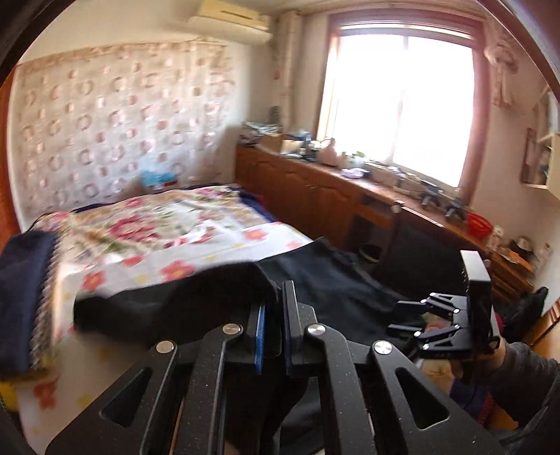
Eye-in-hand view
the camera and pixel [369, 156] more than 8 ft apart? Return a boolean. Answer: false
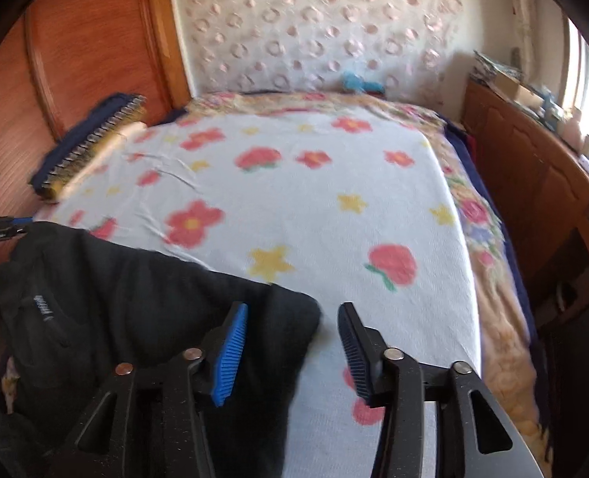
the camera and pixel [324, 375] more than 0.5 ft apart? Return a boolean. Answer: false
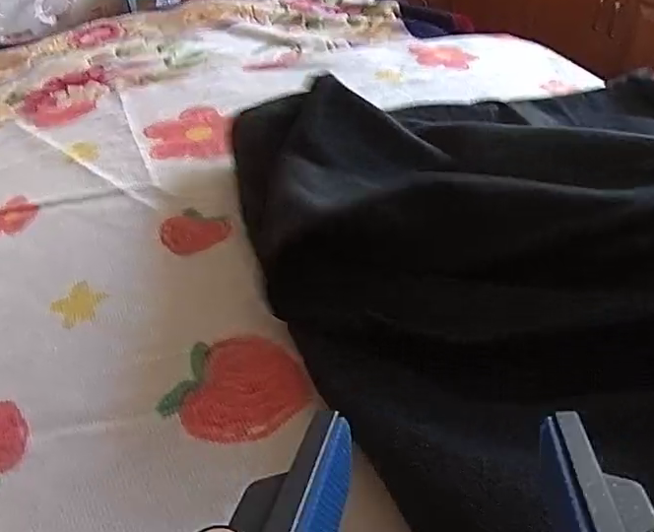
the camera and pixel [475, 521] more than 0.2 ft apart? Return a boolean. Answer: true
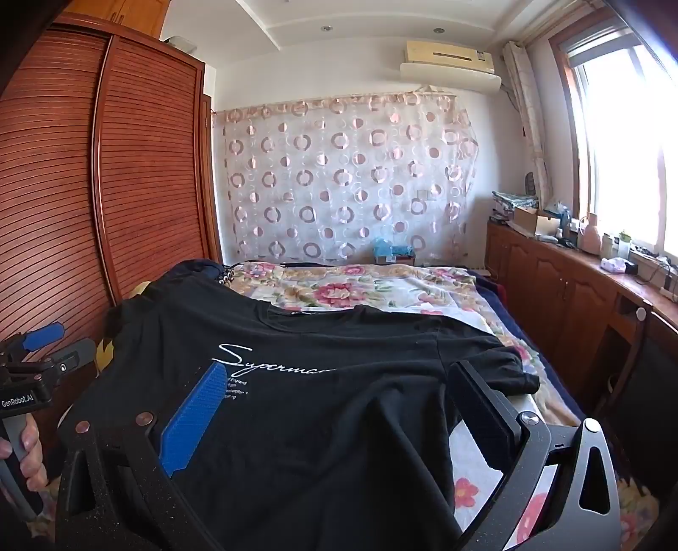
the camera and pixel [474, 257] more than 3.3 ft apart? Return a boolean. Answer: true
